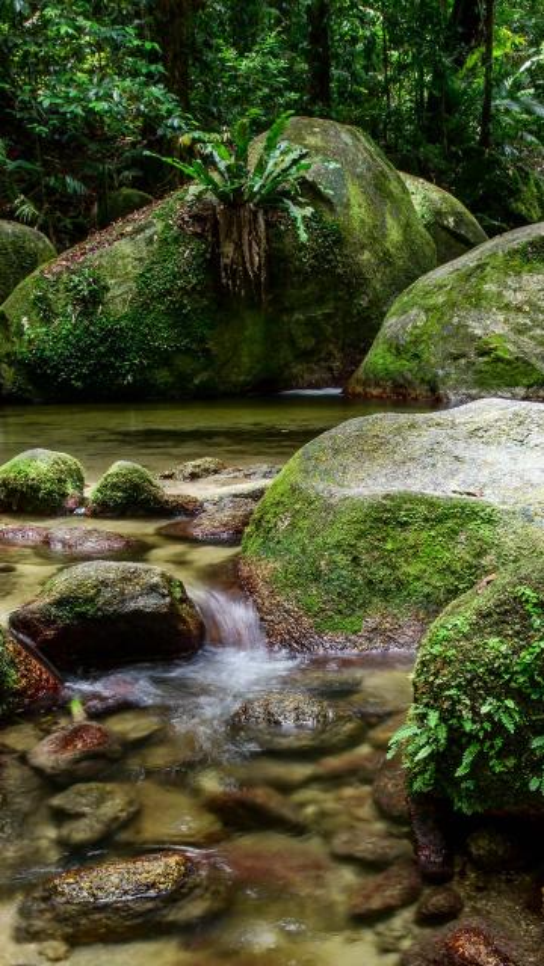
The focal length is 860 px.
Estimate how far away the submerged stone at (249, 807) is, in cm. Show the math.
Endpoints: (205, 802), (300, 812)
True size ≈ 26.5 cm
Size in the image = √((300 - 205)² + (812 - 802)²) = 96 px
Distance from the camera = focal length × true size / size in the image = 860 × 26.5 / 96 = 237.4 cm
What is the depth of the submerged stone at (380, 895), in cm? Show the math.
Endpoints: (348, 907), (420, 877)
True size ≈ 17.9 cm
Size in the image = √((420 - 348)² + (907 - 877)²) = 78 px
Distance from the camera = focal length × true size / size in the image = 860 × 17.9 / 78 = 197.4 cm
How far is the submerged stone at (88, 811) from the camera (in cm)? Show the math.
Endpoints: (49, 805), (139, 805)
True size ≈ 24.5 cm
Size in the image = 139 - 49 = 90 px
Distance from the camera = focal length × true size / size in the image = 860 × 24.5 / 90 = 234.1 cm
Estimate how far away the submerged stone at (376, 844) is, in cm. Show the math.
Endpoints: (331, 837), (412, 857)
True size ≈ 21.1 cm
Size in the image = √((412 - 331)² + (857 - 837)²) = 83 px
Distance from the camera = focal length × true size / size in the image = 860 × 21.1 / 83 = 218.6 cm
